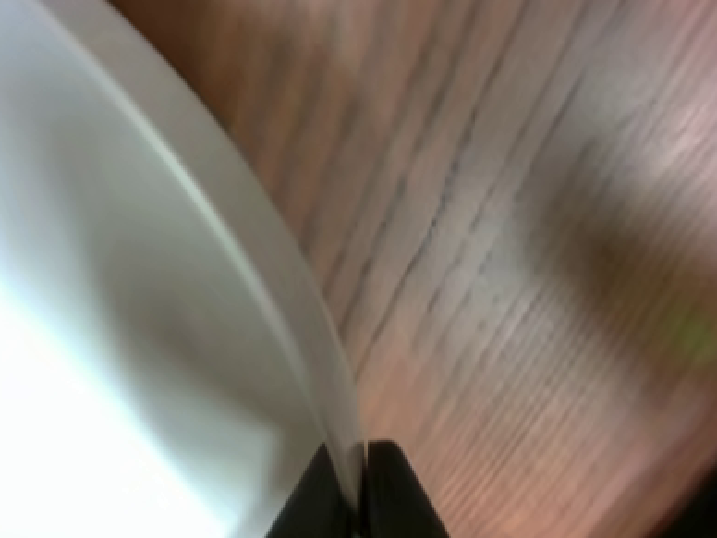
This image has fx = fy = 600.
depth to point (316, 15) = 12.8 cm
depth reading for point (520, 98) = 13.9 cm
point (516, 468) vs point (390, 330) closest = Point (390, 330)
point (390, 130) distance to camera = 14.0 cm
